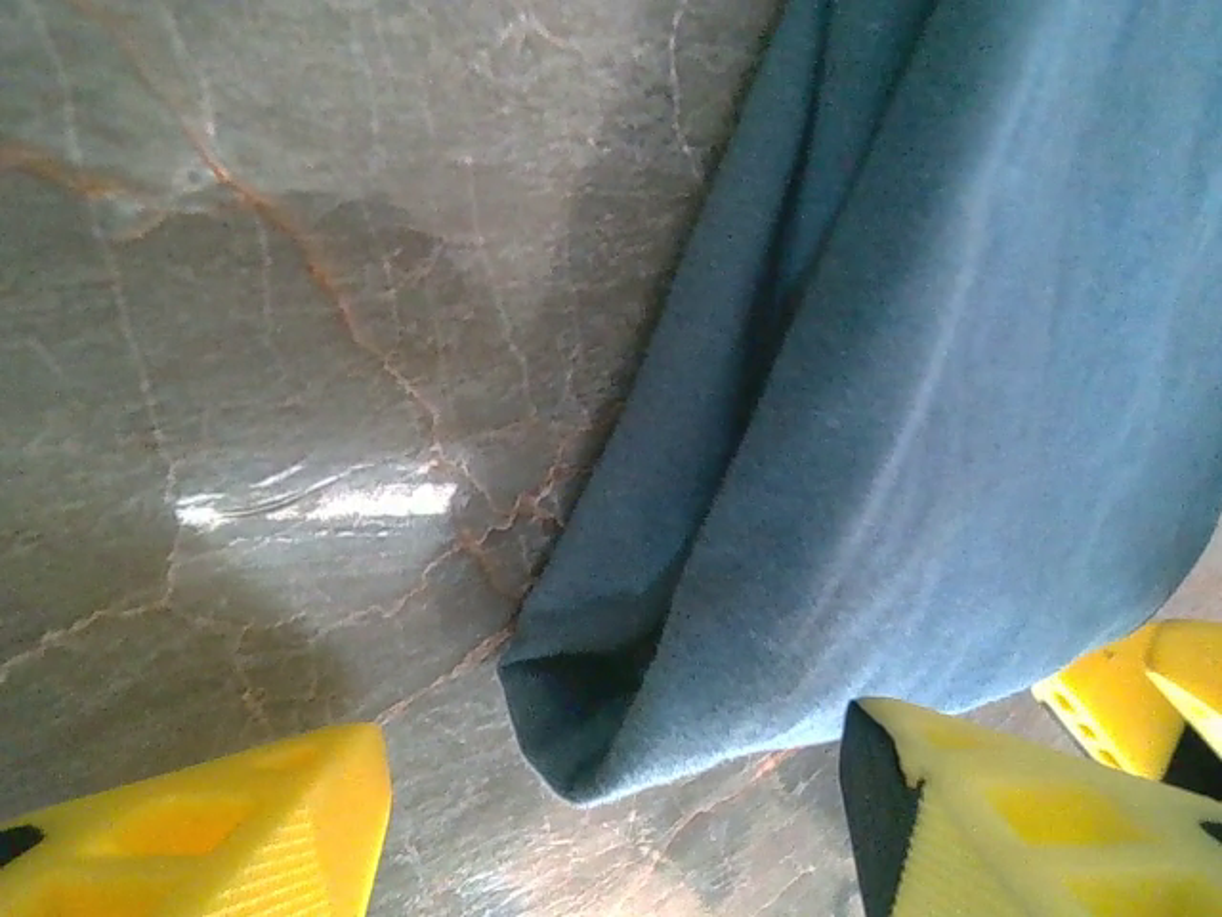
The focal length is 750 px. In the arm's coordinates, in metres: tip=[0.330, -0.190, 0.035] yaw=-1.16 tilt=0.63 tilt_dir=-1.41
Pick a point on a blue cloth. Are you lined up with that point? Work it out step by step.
Blue cloth: pixel (969, 239)
Going straight down, the gripper lands at: (542, 653)
Error right in the image ≈ 0.052 m
Error up in the image ≈ 0.052 m
Image right, in the arm's axes = (cos(yaw), sin(yaw)) = (cos(-1.16), sin(-1.16)) = (0.399, -0.917)
Image up, in the arm's axes = (-sin(yaw), cos(yaw)) = (0.917, 0.399)
Move = error right · image right + error up · image up = 0.052 · (0.399, -0.917) + 0.052 · (0.917, 0.399) = (0.068, -0.027) m
Goal = tip + move = (0.330, -0.190) + (0.068, -0.027) = (0.398, -0.217) m
Length of the move = √(0.068² + (-0.027)²) = 0.073 m
Lined up (within 0.02 m)? 0.073 ≥ 0.02, so no
